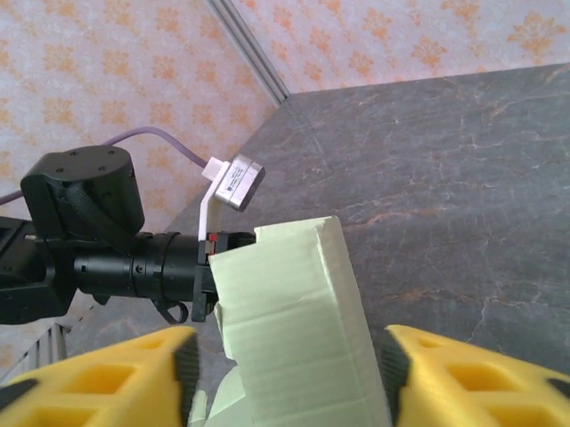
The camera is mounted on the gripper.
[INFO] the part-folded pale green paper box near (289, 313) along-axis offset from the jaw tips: 0.03 meters
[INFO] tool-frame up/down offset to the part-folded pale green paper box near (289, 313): down: 0.02 meters
